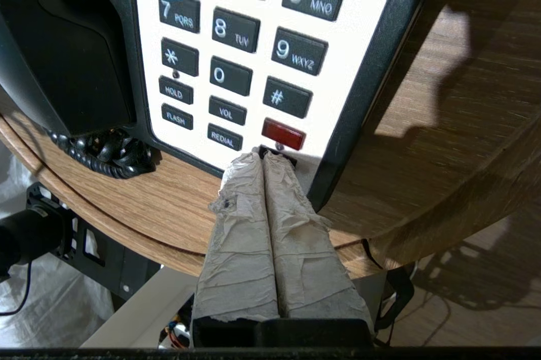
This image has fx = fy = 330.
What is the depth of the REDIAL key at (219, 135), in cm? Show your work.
Real span ≈ 1.4 cm
Edges: (207, 130), (241, 144)
Span in the image = √((241 − 207)² + (144 − 130)²) = 37 px
Depth = focal length × real span / span in the image = 330 × 1.4 / 37 = 12.5 cm
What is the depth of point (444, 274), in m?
0.832
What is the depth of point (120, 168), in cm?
20.0
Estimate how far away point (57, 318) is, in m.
0.964
